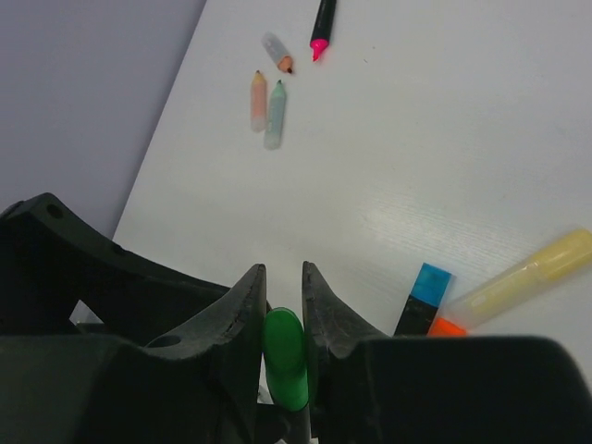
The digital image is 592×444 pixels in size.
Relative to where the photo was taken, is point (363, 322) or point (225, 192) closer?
point (363, 322)

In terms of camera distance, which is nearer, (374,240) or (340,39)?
(374,240)

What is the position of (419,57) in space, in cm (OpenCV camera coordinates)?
(13.1, -18.0, 39.2)

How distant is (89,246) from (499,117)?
337 mm

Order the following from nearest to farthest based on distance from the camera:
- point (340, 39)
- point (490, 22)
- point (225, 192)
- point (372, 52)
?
1. point (490, 22)
2. point (372, 52)
3. point (340, 39)
4. point (225, 192)

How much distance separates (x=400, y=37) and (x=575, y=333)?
1.114 ft

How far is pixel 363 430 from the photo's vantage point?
0.029 m

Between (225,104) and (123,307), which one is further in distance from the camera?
(225,104)

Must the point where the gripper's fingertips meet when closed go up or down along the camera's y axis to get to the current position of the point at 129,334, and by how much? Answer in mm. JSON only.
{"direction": "down", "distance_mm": 37}

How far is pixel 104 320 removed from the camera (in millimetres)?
181

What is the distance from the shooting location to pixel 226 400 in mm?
62

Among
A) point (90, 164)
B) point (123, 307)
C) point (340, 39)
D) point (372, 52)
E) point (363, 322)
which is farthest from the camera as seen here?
point (90, 164)

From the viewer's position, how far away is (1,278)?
138 millimetres

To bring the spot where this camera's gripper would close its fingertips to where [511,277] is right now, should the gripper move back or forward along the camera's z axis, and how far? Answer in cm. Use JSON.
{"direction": "forward", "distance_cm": 13.2}

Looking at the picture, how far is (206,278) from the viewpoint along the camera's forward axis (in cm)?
52.2

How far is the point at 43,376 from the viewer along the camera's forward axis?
3.2cm

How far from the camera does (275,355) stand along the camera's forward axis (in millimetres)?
115

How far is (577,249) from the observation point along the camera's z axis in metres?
0.256

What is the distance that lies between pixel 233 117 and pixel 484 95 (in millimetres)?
361

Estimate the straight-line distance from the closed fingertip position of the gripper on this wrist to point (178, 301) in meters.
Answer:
0.064

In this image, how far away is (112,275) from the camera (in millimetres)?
167

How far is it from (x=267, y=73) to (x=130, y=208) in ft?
1.252

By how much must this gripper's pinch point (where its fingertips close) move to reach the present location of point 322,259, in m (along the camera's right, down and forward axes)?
(0.032, 0.020, 0.260)

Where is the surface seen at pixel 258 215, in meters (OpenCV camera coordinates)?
(-0.052, -0.013, 0.487)

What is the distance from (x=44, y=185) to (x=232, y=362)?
2.388 ft

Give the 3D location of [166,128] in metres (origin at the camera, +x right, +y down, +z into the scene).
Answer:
(-0.250, -0.184, 0.695)

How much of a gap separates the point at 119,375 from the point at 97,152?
0.759 meters
